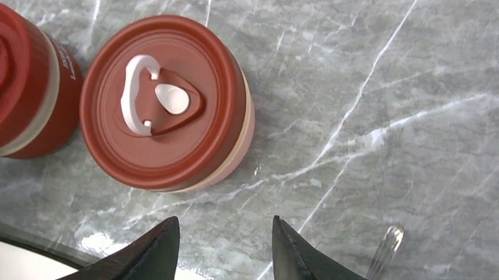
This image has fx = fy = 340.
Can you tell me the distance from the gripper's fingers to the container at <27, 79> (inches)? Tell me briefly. The fingertips are 7.5 inches from the container at <27, 79>.
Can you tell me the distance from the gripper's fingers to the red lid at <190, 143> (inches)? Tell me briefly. The fingertips are 3.1 inches from the red lid at <190, 143>.
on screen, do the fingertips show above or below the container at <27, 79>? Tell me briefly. The fingertips appear below the container at <27, 79> in the shot.
